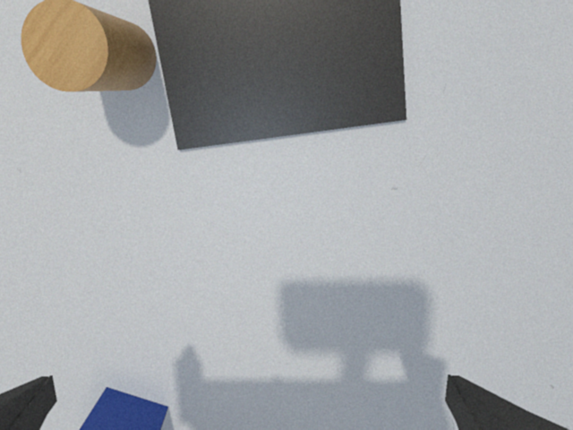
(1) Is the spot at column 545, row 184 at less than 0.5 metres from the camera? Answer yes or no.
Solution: yes
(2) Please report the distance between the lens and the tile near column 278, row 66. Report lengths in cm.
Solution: 19.9 centimetres
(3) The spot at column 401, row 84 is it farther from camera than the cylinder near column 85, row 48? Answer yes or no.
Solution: yes
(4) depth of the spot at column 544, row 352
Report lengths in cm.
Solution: 24.0 centimetres
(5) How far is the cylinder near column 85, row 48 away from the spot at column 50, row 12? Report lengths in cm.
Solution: 1.6 centimetres
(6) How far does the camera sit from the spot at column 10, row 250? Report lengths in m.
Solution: 0.231 metres
